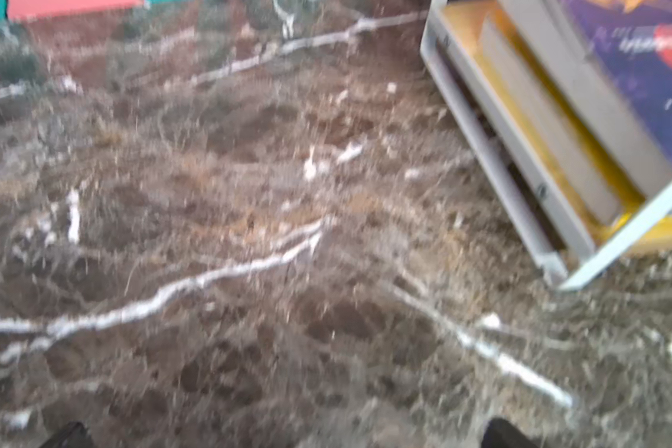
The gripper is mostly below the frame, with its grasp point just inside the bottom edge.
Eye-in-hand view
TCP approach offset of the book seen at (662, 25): 5.5 in
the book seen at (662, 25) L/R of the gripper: right
